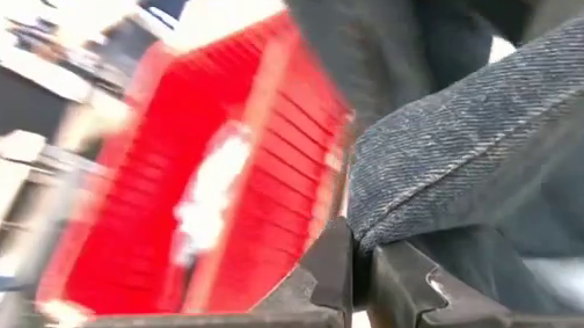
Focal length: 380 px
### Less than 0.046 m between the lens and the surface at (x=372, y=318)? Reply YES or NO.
NO

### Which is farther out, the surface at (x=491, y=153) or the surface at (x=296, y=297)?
The surface at (x=491, y=153)

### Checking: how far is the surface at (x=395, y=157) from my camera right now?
0.094 m

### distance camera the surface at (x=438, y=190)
0.088 m

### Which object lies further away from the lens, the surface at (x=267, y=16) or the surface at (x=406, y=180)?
The surface at (x=267, y=16)

